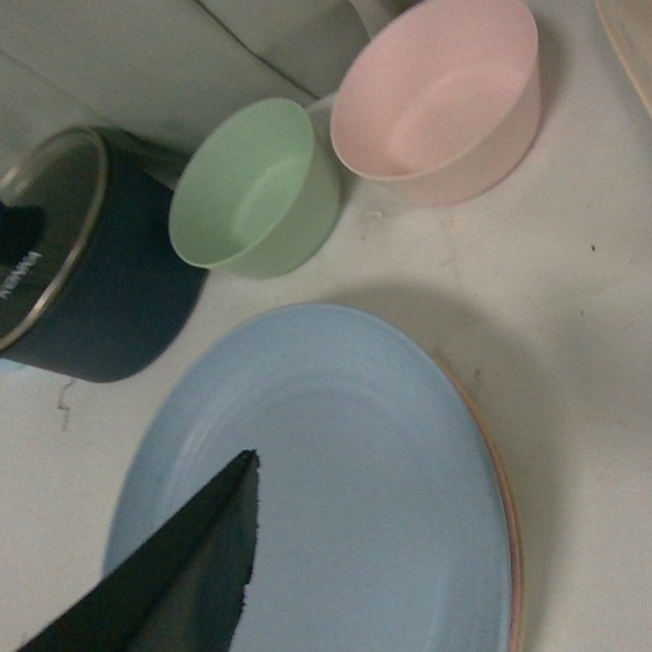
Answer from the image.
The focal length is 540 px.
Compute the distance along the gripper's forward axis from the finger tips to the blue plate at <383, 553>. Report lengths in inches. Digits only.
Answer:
3.3
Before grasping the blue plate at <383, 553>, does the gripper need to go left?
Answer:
Yes
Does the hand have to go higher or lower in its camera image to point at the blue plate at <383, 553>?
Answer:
down
